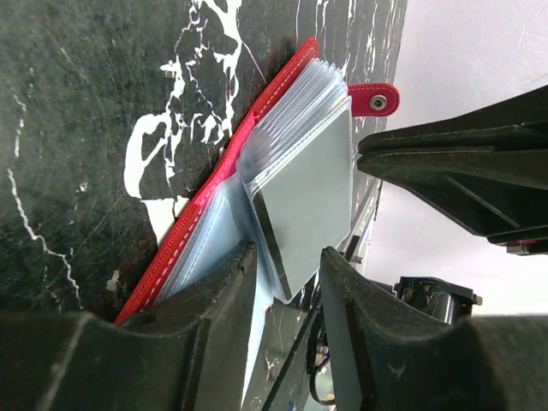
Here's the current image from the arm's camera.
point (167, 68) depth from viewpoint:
9.0 centimeters
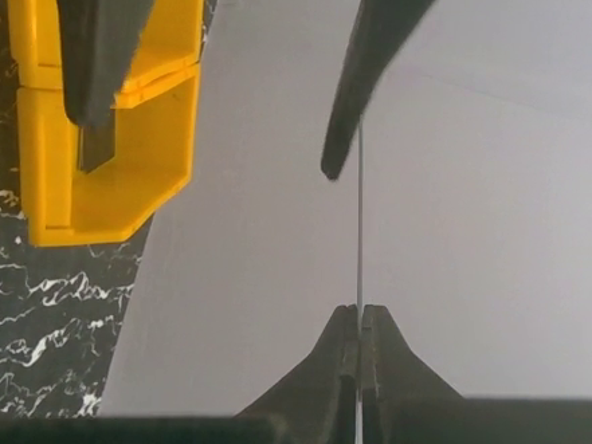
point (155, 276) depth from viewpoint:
74.0 centimeters
